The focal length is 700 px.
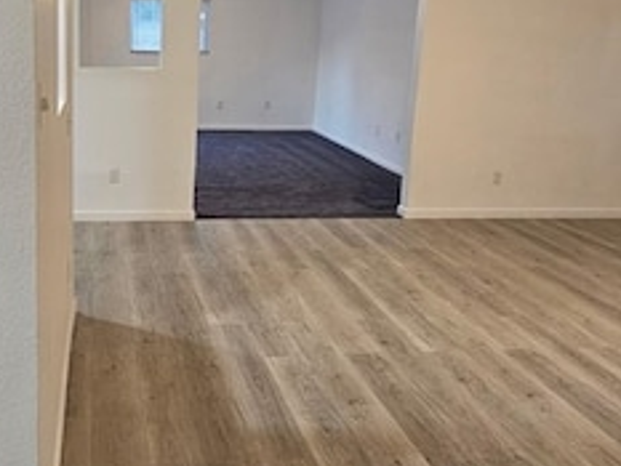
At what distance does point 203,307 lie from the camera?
12.1 feet

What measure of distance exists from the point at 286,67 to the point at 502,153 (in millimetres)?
4645

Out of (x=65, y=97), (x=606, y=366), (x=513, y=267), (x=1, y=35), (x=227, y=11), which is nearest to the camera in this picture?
(x=1, y=35)

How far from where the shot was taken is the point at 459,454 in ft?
8.82

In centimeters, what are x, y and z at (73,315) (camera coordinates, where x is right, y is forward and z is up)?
(-117, 328, -41)

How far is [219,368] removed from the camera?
3.06 metres

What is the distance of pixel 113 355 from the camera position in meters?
3.05

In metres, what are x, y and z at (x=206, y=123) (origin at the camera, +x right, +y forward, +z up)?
(-1.52, 9.75, 1.56)

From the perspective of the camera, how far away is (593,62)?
594cm

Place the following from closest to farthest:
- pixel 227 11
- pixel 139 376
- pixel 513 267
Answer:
pixel 139 376, pixel 513 267, pixel 227 11

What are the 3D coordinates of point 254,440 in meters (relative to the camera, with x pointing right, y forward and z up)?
(-0.22, 2.59, -0.75)

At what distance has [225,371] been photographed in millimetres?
3048

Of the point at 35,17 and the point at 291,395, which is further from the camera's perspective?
the point at 291,395

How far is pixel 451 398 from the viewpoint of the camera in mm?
3069

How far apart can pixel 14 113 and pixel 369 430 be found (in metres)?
1.93

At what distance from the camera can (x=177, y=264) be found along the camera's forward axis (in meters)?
4.28

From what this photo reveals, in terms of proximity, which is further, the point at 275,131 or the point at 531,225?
the point at 275,131

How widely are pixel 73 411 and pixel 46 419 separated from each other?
0.85 meters

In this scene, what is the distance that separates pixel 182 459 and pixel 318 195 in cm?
418

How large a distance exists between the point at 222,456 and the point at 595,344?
209 centimetres

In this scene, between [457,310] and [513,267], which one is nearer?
[457,310]

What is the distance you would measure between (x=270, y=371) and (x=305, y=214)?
274cm

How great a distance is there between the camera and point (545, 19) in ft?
18.8
